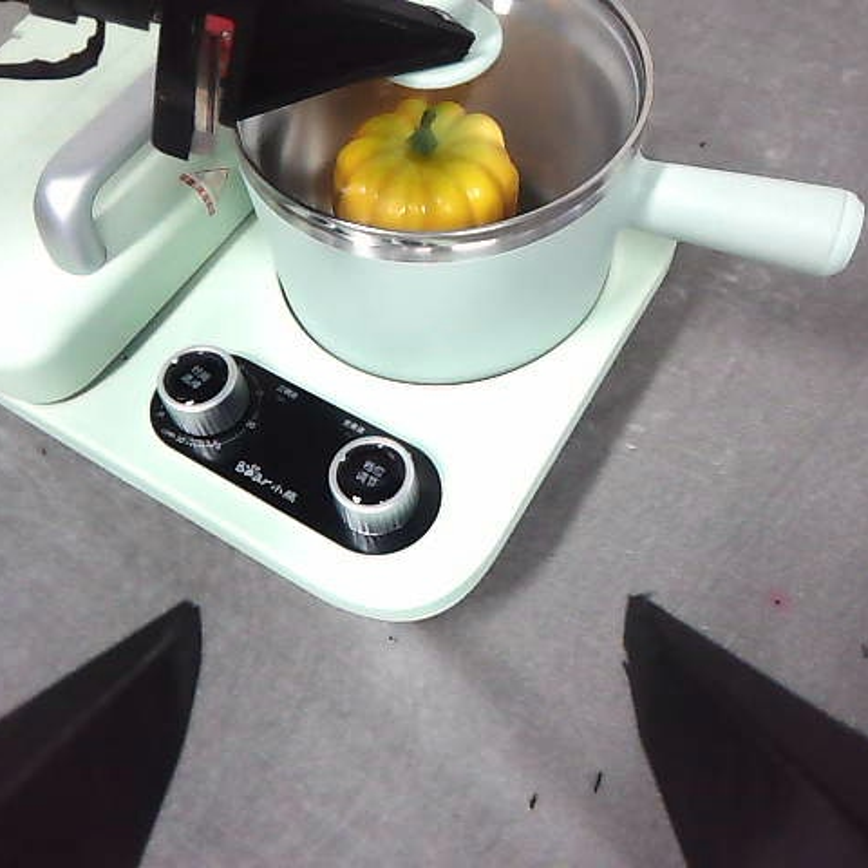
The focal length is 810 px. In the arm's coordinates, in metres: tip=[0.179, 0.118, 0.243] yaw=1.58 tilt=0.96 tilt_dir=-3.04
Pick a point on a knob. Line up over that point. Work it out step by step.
Knob: pixel (371, 469)
Spot straight below the gripper: (480, 835)
Offset right in the image ≈ -0.032 m
Offset up in the image ≈ 0.113 m
Image right, in the arm's axes = (cos(yaw), sin(yaw)) = (cos(1.58), sin(1.58)) = (-0.009, 1.000)
Image up, in the arm's axes = (-sin(yaw), cos(yaw)) = (-1.000, -0.009)
Move = offset right × image right + offset up × image up = -0.032 × (-0.009, 1.000) + 0.113 × (-1.000, -0.009) = (-0.113, -0.033) m
Goal = tip + move = (0.179, 0.118) + (-0.113, -0.033) = (0.066, 0.085) m
Distance to move = √((-0.113)² + (-0.033)²) = 0.118 m
Lined up to begin with (within 0.02 m)? 0.118 ≥ 0.02, so no
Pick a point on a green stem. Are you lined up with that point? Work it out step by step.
Green stem: pixel (424, 140)
Spot straight below the gripper: (480, 835)
Offset right in the image ≈ -0.008 m
Offset up in the image ≈ 0.247 m
Image right, in the arm's axes = (cos(yaw), sin(yaw)) = (cos(1.58), sin(1.58)) = (-0.009, 1.000)
Image up, in the arm's axes = (-sin(yaw), cos(yaw)) = (-1.000, -0.009)
Move = offset right × image right + offset up × image up = -0.008 × (-0.009, 1.000) + 0.247 × (-1.000, -0.009) = (-0.247, -0.010) m
Goal = tip + move = (0.179, 0.118) + (-0.247, -0.010) = (-0.068, 0.108) m
Distance to move = √((-0.247)² + (-0.010)²) = 0.247 m
Lined up (within 0.02 m)? 0.247 ≥ 0.02, so no
